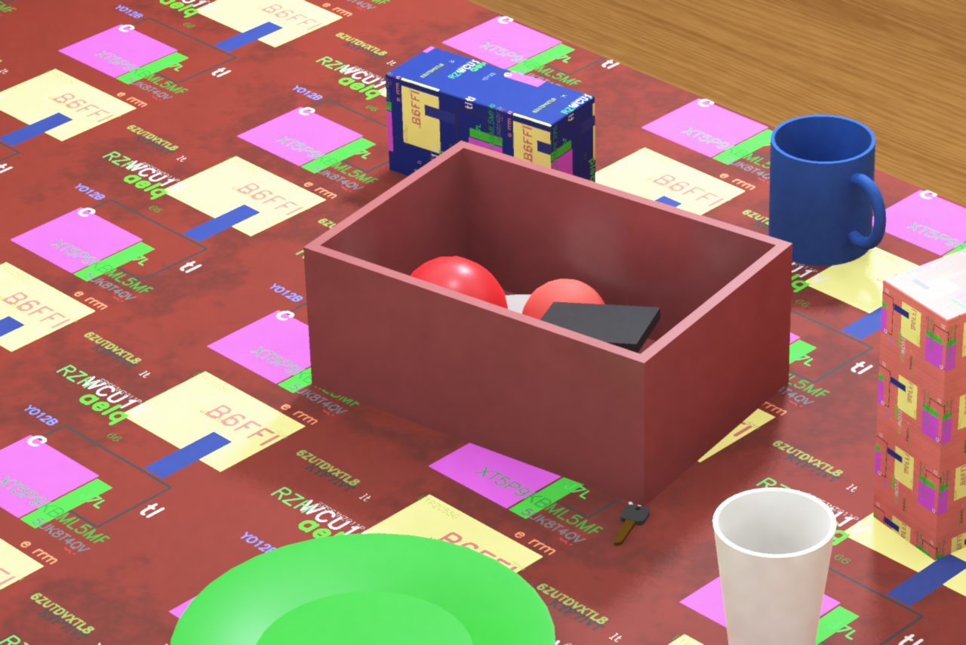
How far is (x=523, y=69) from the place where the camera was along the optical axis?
2970 millimetres

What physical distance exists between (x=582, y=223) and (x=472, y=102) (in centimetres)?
21.7

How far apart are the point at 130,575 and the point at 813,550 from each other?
49.1cm

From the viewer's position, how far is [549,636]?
2.215 metres

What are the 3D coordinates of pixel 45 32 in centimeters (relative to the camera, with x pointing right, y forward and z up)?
(-40.2, 306.0, 26.6)

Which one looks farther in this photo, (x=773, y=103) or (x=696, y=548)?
(x=773, y=103)

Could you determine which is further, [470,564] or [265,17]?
[265,17]

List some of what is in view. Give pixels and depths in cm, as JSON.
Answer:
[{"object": "tile", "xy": [606, 322], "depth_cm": 243.0}, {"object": "cup", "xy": [773, 565], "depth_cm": 213.7}]

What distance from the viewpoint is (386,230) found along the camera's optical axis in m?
2.532

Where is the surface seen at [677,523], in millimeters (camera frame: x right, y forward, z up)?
(137, 2352, -142)

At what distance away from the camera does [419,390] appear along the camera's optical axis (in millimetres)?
2455

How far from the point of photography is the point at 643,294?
8.351ft

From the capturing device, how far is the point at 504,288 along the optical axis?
2.630 metres

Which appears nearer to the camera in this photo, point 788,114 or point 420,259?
point 420,259

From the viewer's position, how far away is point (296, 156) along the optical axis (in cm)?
283.9

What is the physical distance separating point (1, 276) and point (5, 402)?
0.193m

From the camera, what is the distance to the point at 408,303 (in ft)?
7.945

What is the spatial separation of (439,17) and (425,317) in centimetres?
70.5
